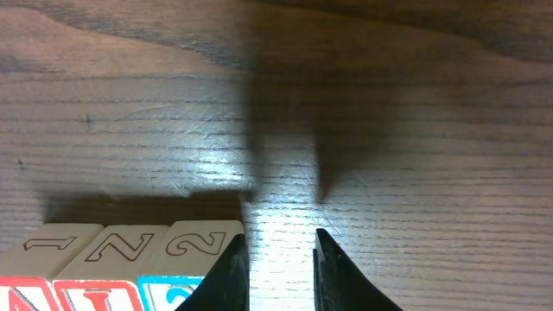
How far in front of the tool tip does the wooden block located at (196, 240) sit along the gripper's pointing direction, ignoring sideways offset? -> about 7 millimetres
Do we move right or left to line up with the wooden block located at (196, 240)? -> left
